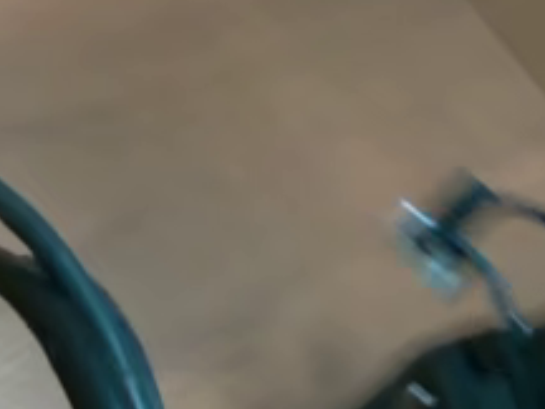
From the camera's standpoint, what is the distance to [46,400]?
0.494 meters

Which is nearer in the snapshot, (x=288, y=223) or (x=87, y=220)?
(x=87, y=220)

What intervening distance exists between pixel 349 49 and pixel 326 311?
12.74 inches

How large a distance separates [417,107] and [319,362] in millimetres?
350

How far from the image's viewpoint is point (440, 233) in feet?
1.261

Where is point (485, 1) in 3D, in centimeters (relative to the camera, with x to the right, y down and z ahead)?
(25.2, -24.0, 104.7)

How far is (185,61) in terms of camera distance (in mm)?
733

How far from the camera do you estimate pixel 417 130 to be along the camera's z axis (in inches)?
33.54

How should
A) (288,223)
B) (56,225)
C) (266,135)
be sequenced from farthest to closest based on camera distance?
(266,135) → (288,223) → (56,225)

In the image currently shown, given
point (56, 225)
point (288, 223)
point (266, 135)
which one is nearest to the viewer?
point (56, 225)

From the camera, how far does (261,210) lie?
0.680 metres

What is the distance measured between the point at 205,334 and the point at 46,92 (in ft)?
0.738

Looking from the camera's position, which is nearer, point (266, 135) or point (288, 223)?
point (288, 223)

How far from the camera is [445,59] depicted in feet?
3.123

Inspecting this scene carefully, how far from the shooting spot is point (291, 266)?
66.2cm

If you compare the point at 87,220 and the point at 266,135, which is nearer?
the point at 87,220

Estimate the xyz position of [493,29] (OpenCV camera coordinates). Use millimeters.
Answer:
(262, -207, 1047)

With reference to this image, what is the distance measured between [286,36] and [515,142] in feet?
0.949

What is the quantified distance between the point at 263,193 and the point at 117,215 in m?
0.141

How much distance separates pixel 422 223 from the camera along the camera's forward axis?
388 millimetres

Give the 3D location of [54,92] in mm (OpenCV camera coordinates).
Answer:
(-170, -86, 635)

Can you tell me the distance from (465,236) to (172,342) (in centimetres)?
24.8

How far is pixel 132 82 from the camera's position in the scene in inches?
27.00
